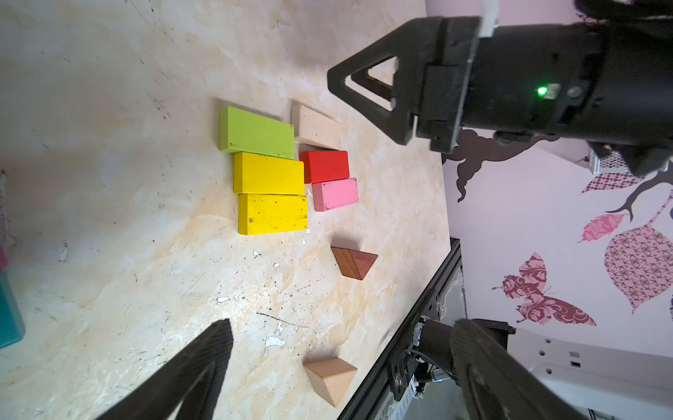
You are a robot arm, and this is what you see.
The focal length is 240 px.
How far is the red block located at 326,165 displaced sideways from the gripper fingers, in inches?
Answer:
0.5 in to the left
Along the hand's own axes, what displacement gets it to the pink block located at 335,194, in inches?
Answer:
0.2 in to the left, 0.8 in down, 6.6 in forward
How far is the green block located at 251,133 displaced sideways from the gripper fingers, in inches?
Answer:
2.7 in to the left
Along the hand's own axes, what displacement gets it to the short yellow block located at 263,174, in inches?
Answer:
2.4 in to the left, 0.8 in up, 4.6 in forward
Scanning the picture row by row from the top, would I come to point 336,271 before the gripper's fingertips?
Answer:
yes
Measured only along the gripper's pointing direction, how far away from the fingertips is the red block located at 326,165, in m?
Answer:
0.172 m
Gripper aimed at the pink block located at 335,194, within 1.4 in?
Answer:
yes
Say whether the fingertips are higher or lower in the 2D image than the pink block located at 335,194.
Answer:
lower
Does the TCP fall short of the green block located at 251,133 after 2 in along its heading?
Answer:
yes
